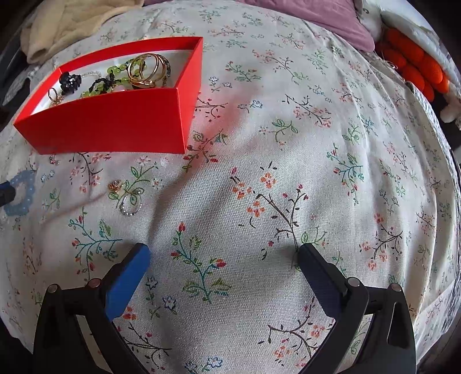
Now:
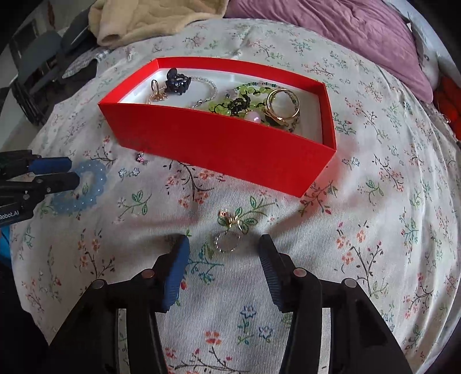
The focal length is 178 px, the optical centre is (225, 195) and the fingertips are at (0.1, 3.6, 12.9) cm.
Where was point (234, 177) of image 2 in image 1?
[119, 152]
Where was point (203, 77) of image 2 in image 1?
[93, 70]
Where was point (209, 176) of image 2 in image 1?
[98, 158]
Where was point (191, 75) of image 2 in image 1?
[84, 72]
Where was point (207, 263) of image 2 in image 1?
[108, 240]
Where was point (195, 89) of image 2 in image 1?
[85, 84]
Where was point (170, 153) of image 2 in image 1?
[72, 147]
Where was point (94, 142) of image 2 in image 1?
[24, 159]
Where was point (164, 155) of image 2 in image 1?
[69, 151]
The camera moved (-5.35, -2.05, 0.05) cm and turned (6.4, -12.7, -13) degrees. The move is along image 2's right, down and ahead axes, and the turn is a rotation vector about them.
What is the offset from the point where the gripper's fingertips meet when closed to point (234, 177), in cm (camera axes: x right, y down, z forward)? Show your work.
Match in image 1: (119, 152)
Lens distortion: too large to triangulate
Estimated depth ~ 13.7 cm
Right of the camera = (x - centre x) * depth / focal length = (234 - 225) * 13.7 / 178 = 0.7 cm
Down from the camera = (y - centre y) * depth / focal length = (177 - 195) * 13.7 / 178 = -1.4 cm
From the fingertips = (right, down, depth) - fingertips = (0.7, -1.4, 13.7) - (0.1, 3.6, 12.9) = (0.6, -5.0, 0.8) cm
Would the fingertips close on that exact spot? no
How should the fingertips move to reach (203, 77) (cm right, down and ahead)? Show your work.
Match in image 1: (93, 70)
Lens distortion: too large to triangulate
Estimated depth ~ 14.7 cm
Right of the camera ~ -2.2 cm
Down from the camera ~ -11.6 cm
From the fingertips = (right, down, depth) - fingertips = (-2.2, -11.6, 14.7) - (0.1, 3.6, 12.9) = (-2.3, -15.2, 1.8) cm
Would the fingertips close on that exact spot? no
